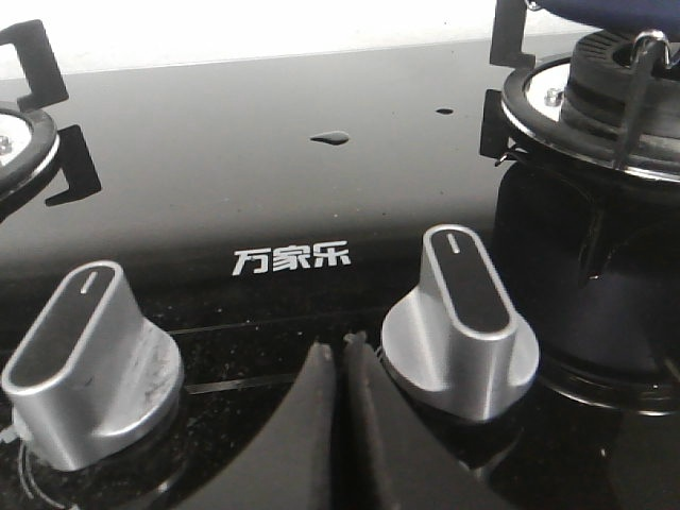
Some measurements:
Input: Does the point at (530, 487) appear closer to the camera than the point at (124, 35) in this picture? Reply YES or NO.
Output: YES
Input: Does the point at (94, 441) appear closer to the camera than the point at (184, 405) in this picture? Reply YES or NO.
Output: YES
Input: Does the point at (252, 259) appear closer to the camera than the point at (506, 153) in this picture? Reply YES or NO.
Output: YES
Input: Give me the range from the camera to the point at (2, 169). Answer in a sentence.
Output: The distance between the lens and the point at (2, 169) is 265 mm.
